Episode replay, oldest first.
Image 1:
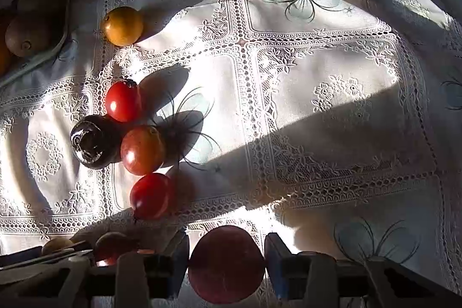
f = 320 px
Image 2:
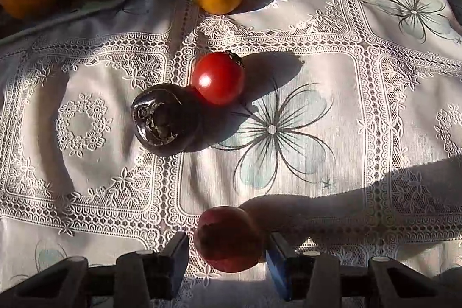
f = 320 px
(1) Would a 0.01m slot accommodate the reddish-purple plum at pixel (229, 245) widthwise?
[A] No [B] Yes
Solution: [A] No
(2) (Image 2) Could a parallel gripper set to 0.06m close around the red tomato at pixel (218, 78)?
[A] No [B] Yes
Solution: [B] Yes
